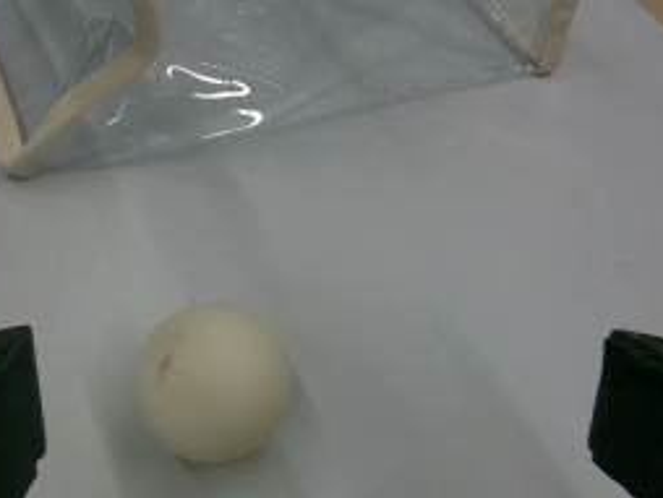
(1) how wide would u say the smooth round cream ball is
Report lengths in centimeters.
Solution: 3.6 centimeters
(2) Measure how far the smooth round cream ball at [212, 361] and the bag at [113, 82] are from each other. Report lengths in centimeters.
Solution: 10.2 centimeters
(3) Figure out whether the smooth round cream ball or the bag is nearer the camera.
Solution: the smooth round cream ball
